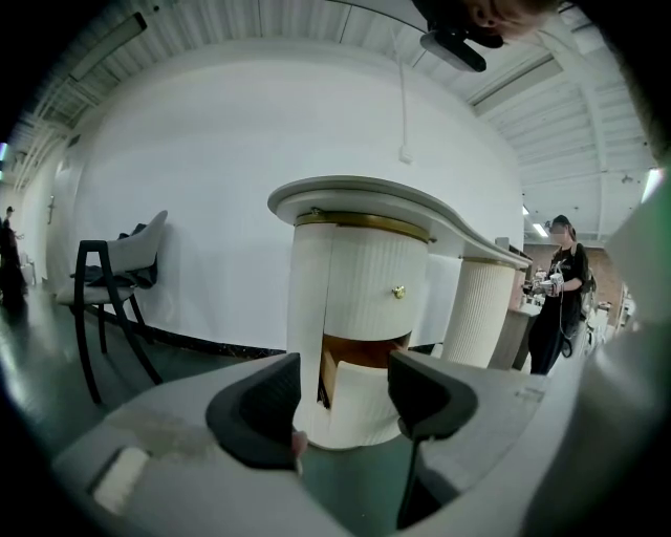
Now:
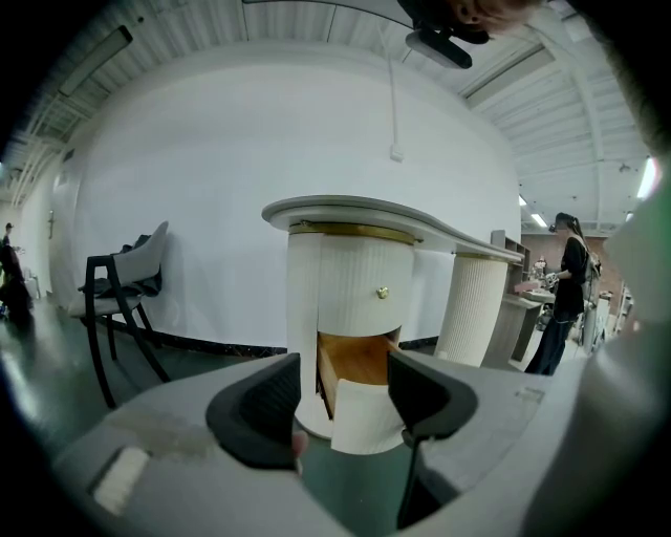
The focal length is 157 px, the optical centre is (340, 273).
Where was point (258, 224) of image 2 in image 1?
[261, 219]
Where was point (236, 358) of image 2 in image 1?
[230, 358]
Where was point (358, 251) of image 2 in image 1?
[372, 245]
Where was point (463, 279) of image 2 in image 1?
[471, 285]
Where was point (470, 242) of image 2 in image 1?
[479, 242]
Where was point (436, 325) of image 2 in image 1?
[440, 333]
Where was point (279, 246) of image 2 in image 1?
[282, 243]
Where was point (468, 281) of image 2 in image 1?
[475, 287]
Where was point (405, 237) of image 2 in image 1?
[420, 233]
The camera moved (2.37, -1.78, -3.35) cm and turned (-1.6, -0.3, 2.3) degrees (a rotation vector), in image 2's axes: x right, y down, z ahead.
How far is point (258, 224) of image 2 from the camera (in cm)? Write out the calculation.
In image 1: (261, 219)
Lens distortion: too large to triangulate
Estimated depth ≈ 72.9 cm
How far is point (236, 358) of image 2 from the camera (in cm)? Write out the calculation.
In image 1: (230, 358)
Lens distortion: too large to triangulate
Estimated depth ≈ 77.8 cm
